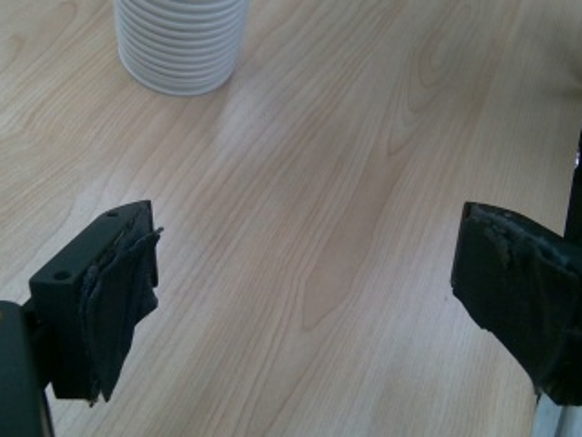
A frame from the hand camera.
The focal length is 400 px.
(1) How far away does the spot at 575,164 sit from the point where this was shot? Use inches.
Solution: 12.1 inches
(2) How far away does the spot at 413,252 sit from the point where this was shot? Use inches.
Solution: 9.1 inches
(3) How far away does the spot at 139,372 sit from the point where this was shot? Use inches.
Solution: 6.5 inches
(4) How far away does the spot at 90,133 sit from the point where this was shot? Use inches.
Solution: 8.1 inches
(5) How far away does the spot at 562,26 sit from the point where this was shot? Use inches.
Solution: 15.2 inches
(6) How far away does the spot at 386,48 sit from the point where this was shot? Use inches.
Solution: 11.9 inches
